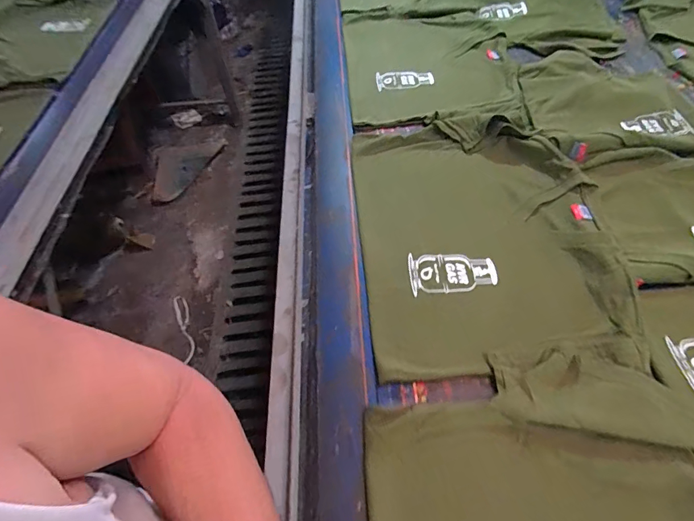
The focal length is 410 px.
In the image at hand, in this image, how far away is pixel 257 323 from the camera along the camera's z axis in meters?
1.62

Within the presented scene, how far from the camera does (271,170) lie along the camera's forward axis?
217.3 cm

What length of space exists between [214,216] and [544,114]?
1.60 meters

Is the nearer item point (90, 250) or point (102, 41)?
point (102, 41)

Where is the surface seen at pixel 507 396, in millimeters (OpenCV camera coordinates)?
(191, 162, 491)

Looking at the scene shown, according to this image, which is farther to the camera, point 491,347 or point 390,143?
point 390,143

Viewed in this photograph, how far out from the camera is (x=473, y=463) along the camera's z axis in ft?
1.54

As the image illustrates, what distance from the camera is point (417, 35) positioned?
1.02 meters

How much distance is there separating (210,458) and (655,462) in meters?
0.46

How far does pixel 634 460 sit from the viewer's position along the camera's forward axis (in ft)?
1.47

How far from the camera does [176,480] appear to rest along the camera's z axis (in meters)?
0.34

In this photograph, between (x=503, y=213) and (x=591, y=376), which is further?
(x=503, y=213)

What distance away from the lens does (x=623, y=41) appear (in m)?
0.96

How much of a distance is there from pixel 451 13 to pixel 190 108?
5.809ft

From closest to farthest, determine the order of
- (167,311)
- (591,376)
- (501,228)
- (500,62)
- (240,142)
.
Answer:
(591,376)
(501,228)
(500,62)
(167,311)
(240,142)

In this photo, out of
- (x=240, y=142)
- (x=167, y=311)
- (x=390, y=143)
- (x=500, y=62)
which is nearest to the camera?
(x=390, y=143)

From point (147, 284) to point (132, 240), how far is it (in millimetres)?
253

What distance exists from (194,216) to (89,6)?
1.01 meters

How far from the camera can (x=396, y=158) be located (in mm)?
766

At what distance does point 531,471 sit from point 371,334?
240 mm

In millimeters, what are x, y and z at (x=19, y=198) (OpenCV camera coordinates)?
(-611, -116, 769)

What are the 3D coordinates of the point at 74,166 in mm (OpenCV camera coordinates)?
(-567, -194, 858)

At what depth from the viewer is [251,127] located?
227.3cm
